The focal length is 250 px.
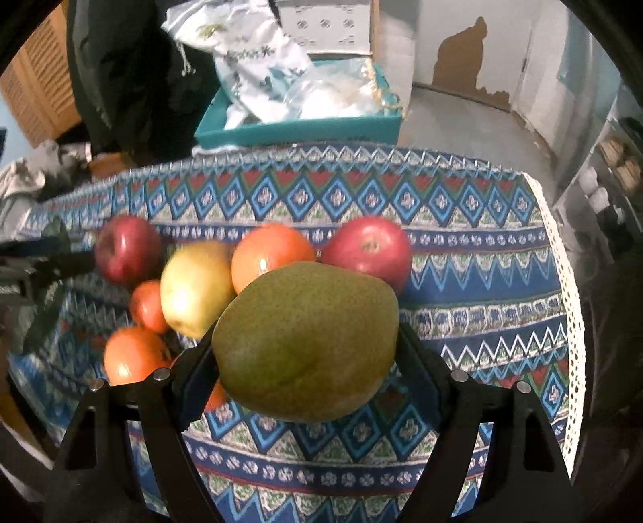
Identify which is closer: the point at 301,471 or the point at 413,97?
the point at 301,471

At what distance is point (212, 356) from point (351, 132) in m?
0.372

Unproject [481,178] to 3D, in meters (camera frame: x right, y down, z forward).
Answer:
(0.187, -0.090, 0.215)

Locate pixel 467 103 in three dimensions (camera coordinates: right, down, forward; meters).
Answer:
(0.915, -0.915, 1.013)

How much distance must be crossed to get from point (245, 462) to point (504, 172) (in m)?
0.383

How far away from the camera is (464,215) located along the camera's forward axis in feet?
0.704

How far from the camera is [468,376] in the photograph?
0.068 meters

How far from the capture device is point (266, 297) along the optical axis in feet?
0.300

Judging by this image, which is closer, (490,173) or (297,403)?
(297,403)

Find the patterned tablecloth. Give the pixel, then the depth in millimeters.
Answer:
(482, 282), 186 millimeters

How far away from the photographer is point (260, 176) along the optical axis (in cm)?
24.7

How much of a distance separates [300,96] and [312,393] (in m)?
0.438

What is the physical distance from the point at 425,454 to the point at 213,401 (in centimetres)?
16.1

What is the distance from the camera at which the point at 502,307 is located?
0.556ft

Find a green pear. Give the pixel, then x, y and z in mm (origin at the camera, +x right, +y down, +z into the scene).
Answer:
(305, 342), at (-2, 28, 81)

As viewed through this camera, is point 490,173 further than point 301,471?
Yes

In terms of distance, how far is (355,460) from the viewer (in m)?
0.135

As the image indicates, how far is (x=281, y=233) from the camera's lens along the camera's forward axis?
16.8cm

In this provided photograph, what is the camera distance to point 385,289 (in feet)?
0.345
